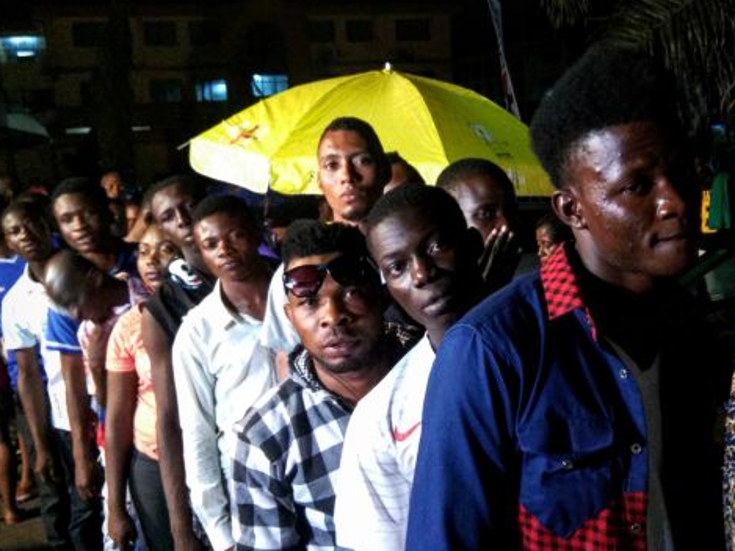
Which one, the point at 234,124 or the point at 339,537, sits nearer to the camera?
the point at 339,537

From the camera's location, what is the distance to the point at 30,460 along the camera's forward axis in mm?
7045

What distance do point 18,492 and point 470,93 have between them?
204 inches

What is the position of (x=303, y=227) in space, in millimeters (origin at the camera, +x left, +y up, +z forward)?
(196, 150, 2709)

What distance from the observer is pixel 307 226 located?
2708 mm

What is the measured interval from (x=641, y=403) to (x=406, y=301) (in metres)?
1.03

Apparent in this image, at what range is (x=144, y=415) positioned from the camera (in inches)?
158

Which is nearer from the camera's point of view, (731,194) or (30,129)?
(731,194)

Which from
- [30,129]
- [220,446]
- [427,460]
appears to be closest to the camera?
[427,460]

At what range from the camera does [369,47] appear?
5073cm

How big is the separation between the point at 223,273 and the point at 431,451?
7.01 ft

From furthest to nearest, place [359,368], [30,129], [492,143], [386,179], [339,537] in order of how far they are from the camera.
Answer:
[30,129]
[492,143]
[386,179]
[359,368]
[339,537]

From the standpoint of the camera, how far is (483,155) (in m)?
5.65

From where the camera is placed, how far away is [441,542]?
1.49 m

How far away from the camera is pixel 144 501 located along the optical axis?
4.02m

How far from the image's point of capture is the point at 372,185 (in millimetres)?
4138

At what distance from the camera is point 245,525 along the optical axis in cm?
240

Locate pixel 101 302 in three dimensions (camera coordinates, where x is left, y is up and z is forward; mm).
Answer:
(1356, -143, 4576)

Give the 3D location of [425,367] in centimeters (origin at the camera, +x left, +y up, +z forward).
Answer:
(-14, -23, 207)

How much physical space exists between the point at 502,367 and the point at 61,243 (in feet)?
17.3

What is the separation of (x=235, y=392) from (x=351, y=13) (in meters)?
49.6

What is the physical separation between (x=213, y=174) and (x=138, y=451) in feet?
7.86
